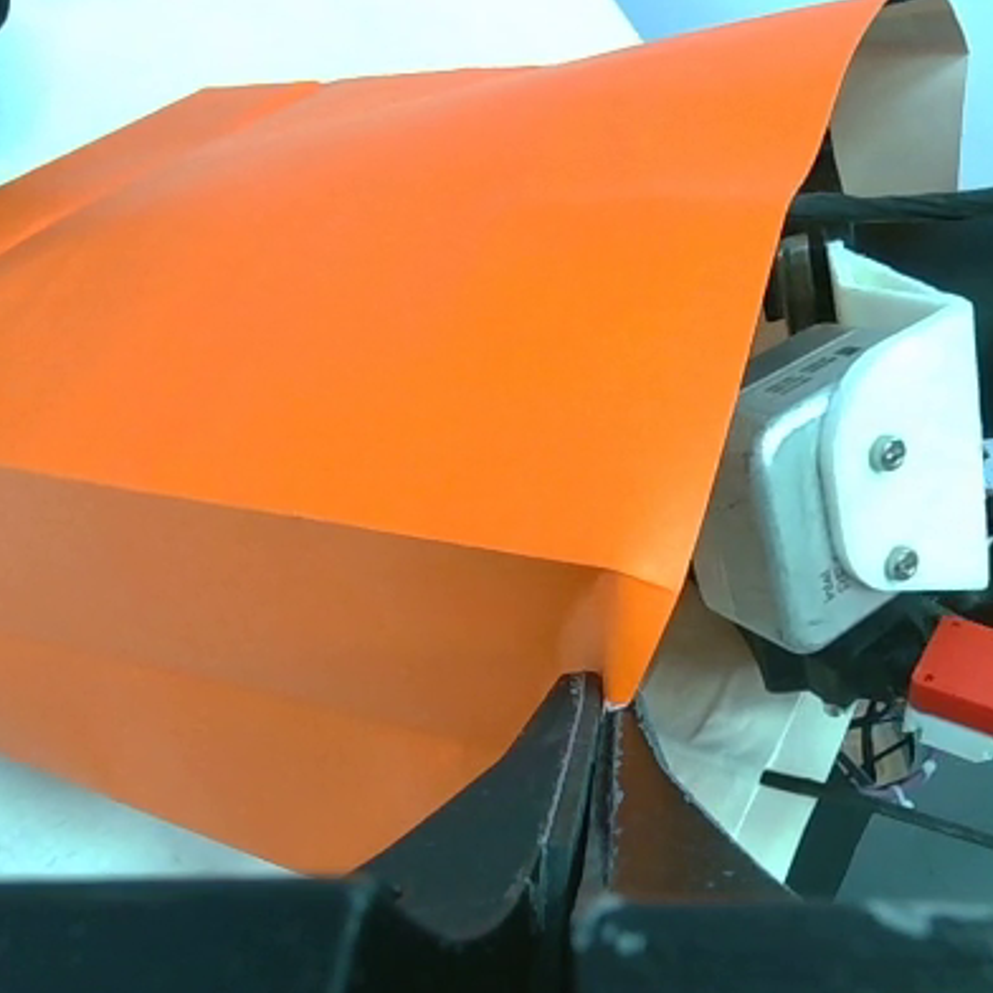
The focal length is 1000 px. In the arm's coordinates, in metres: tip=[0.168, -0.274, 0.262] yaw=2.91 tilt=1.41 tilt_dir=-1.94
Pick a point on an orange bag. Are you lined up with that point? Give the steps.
Orange bag: at (279, 434)
Where the gripper would land if lowered vertically: (138, 904)
Offset right in the picture ≈ -0.046 m, after correcting for the viewing angle (in raw pixels, the point is right of the landing spot)
Offset up in the picture ≈ 0.043 m
Picture right, in the arm's axes = (cos(yaw), sin(yaw)) = (cos(2.91), sin(2.91)) = (-0.973, 0.230)
Picture up, in the arm's axes = (-sin(yaw), cos(yaw)) = (-0.230, -0.973)
Move = offset right * picture right + offset up * picture up = -0.046 * (-0.973, 0.230) + 0.043 * (-0.230, -0.973) = (0.035, -0.052) m
Goal = tip + move = (0.168, -0.274) + (0.035, -0.052) = (0.203, -0.326) m
Distance to move = sqrt(0.035^2 + (-0.052)^2) = 0.063 m
Lined up (within 0.02 m)? 0.063 >= 0.02, so no
